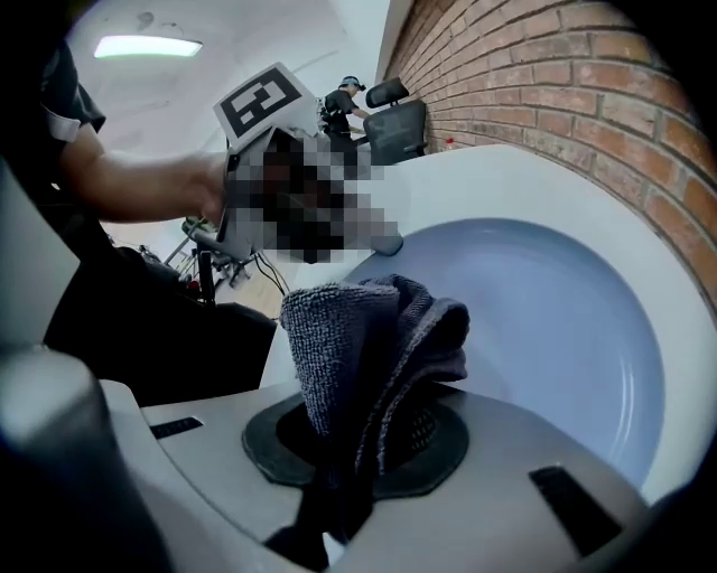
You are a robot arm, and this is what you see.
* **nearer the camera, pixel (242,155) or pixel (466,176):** pixel (242,155)
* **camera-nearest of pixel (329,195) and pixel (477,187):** pixel (329,195)
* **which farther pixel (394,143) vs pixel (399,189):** pixel (394,143)
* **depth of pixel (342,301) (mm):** 60
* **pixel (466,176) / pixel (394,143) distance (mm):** 1067
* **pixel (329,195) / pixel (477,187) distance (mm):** 278
